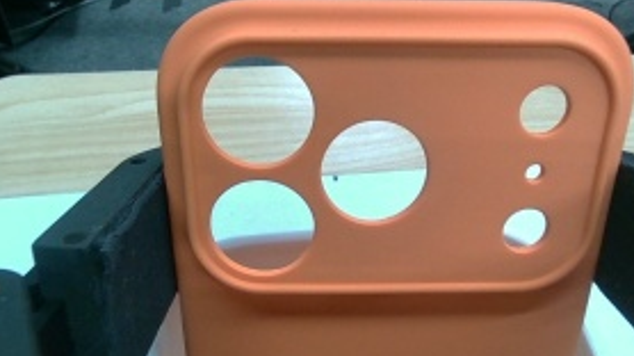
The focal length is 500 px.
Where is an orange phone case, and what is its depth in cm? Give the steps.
Location: (400, 338)
Edge pixels: (172, 219), (603, 219)
Apparent span = 603 - 172 = 431 px
Physical span ≈ 6.8 cm
Distance = focal length * physical span / apparent span = 500 * 6.8 / 431 = 7.9 cm
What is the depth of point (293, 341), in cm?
8.3
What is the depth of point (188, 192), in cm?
7.4
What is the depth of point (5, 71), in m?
1.065
